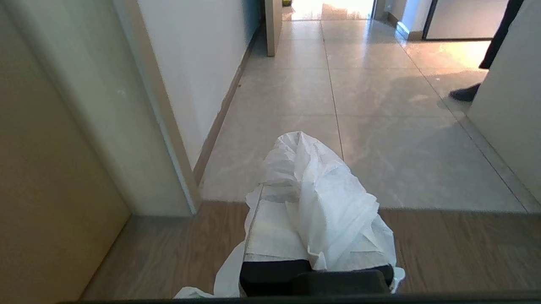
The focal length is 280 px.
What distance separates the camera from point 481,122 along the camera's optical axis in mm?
1296

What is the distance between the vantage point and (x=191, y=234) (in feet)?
3.09

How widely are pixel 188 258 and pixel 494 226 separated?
101.7 cm

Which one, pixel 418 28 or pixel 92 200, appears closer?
pixel 92 200

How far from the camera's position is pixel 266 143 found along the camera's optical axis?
130.4 cm

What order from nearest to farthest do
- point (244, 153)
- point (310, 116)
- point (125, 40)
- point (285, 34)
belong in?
point (125, 40) < point (244, 153) < point (310, 116) < point (285, 34)

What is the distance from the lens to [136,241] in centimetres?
92.8

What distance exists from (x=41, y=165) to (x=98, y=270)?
0.39 metres

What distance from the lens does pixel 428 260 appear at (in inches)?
33.07

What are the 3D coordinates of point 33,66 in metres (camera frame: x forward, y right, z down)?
(0.628, -0.542, -0.206)

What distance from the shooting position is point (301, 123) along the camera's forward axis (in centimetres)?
141.5

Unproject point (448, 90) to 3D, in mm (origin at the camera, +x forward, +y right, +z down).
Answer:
(1624, 1054, -389)

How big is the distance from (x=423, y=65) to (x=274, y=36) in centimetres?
107.6

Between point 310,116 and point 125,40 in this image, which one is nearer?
point 125,40

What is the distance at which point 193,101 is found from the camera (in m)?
1.08

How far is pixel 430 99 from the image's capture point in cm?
155.6

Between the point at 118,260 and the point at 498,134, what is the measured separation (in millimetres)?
1560
